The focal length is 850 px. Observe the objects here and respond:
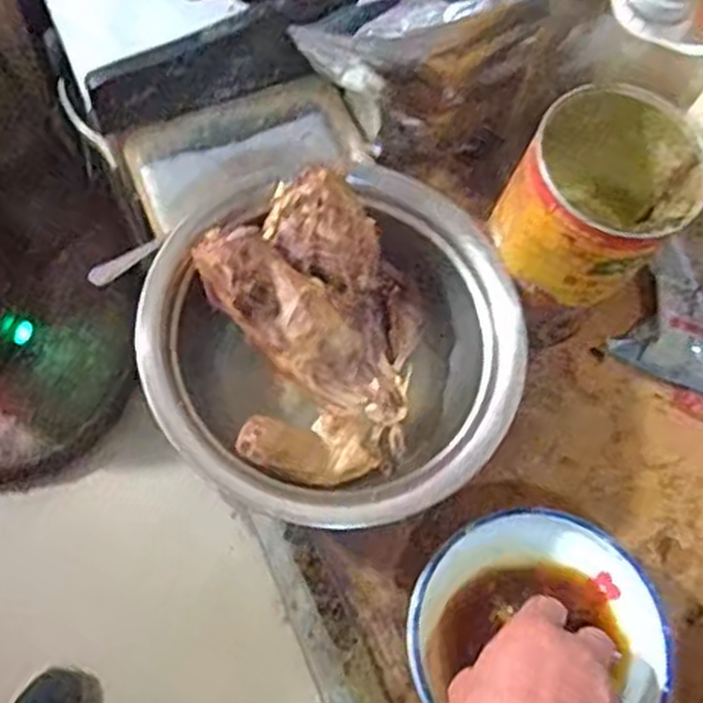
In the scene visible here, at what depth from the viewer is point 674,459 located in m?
0.64

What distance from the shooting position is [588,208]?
0.61m

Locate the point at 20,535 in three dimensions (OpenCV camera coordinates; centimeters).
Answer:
(-55.1, 30.6, 140.1)

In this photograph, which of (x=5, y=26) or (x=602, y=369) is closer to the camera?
(x=602, y=369)

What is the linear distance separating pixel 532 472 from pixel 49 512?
3.380 ft

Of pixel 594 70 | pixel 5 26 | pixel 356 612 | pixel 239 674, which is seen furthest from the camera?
pixel 239 674

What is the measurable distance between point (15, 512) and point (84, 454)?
0.473ft

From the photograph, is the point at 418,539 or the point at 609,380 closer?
the point at 418,539

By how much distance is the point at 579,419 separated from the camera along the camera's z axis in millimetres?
638

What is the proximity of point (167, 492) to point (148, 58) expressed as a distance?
1009 millimetres

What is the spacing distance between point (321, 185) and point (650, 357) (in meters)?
0.28

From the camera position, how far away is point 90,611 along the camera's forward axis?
1.43m

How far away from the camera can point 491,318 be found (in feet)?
1.86

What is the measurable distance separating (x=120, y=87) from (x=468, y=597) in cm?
41.6

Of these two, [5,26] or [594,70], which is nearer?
[594,70]

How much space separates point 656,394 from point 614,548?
137 mm

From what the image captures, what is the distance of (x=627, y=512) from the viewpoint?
62.1 cm

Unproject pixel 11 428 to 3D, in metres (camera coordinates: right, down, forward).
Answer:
(-0.554, 0.126, 1.365)

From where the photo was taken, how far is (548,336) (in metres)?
0.65

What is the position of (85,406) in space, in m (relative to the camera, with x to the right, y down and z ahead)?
(-0.444, 0.091, 1.404)

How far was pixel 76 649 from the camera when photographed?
4.646 feet

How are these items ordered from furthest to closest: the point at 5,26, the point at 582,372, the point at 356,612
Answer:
the point at 5,26 > the point at 582,372 > the point at 356,612

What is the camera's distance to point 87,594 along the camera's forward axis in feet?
4.69
